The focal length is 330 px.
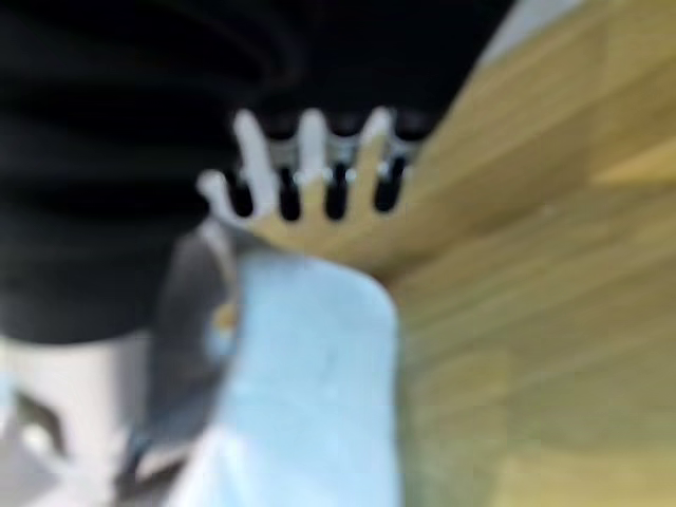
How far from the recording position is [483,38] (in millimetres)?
65

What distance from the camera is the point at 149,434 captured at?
0.12m

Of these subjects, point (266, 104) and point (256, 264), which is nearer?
point (266, 104)

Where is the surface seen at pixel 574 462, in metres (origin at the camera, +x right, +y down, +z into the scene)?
(0.086, 0.066, 0.114)

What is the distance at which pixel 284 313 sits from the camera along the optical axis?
121 mm

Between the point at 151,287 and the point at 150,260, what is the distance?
1.0 centimetres

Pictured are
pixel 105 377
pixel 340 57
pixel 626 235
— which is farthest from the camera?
pixel 626 235

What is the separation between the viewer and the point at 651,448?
10.5 centimetres

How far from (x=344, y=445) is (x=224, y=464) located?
3.8 cm

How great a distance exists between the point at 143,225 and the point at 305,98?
43 mm

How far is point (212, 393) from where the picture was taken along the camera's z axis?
0.429ft

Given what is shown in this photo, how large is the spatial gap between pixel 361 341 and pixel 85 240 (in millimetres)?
98

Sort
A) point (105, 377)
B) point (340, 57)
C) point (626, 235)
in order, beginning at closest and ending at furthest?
point (340, 57)
point (105, 377)
point (626, 235)

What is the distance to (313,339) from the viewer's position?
122 mm

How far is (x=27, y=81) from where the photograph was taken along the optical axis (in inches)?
1.75

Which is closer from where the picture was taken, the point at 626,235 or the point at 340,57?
the point at 340,57

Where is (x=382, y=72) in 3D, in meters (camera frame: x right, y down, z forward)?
(0.012, -0.041, 0.069)

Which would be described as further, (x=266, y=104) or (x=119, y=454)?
(x=119, y=454)

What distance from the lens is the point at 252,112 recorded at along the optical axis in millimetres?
74

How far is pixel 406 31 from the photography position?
61mm

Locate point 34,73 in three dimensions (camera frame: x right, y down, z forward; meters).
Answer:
(-0.037, -0.026, 0.043)

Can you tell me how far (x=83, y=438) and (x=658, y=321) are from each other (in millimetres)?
204

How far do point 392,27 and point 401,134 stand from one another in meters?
0.03
